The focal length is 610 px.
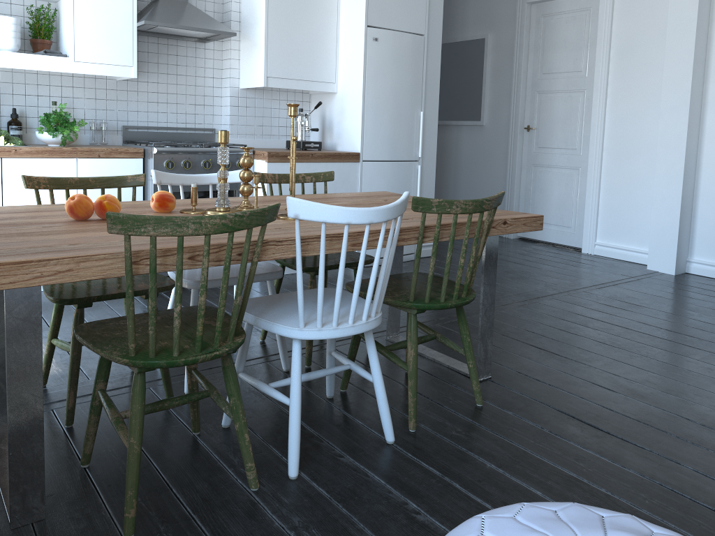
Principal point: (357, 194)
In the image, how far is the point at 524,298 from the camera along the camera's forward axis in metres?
3.94

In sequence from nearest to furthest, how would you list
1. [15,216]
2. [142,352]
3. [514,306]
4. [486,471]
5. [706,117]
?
[142,352] → [486,471] → [15,216] → [514,306] → [706,117]

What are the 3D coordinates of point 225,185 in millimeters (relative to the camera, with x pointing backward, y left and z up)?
(-2194, 470, 31)

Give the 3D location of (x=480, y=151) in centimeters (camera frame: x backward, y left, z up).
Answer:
(-661, -133, 46)

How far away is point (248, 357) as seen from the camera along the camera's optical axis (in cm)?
276

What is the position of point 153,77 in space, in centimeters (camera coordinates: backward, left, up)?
(-446, 147, 85)

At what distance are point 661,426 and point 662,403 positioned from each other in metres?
0.22

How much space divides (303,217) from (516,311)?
2.30 m

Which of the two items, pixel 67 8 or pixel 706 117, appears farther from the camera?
pixel 706 117

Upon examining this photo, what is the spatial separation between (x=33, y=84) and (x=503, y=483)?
12.1 ft

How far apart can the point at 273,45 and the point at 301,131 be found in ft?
2.25

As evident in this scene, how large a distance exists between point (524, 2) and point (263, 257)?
516 centimetres

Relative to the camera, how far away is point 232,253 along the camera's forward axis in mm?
1679

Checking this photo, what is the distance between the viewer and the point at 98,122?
14.0ft

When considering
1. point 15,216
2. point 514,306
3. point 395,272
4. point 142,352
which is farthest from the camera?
point 514,306

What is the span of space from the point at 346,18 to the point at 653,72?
2582 mm

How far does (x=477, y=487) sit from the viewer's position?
5.93ft

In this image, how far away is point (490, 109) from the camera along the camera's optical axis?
21.3 feet

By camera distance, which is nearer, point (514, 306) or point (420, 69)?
point (514, 306)

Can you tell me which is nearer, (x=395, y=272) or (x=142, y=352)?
(x=142, y=352)

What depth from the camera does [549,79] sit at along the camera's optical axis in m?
5.95

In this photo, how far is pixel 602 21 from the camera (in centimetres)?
540

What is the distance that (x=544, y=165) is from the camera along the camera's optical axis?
6.04m
